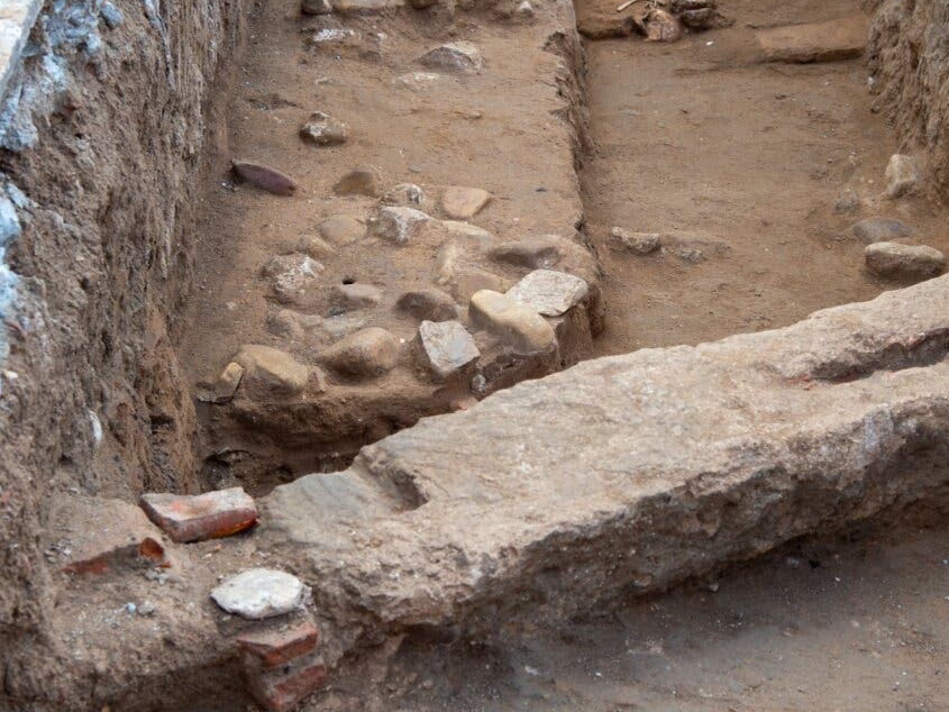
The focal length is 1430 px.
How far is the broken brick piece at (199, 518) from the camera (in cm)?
215.4
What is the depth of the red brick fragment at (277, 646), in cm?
197.2
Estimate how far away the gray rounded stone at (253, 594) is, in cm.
200.8
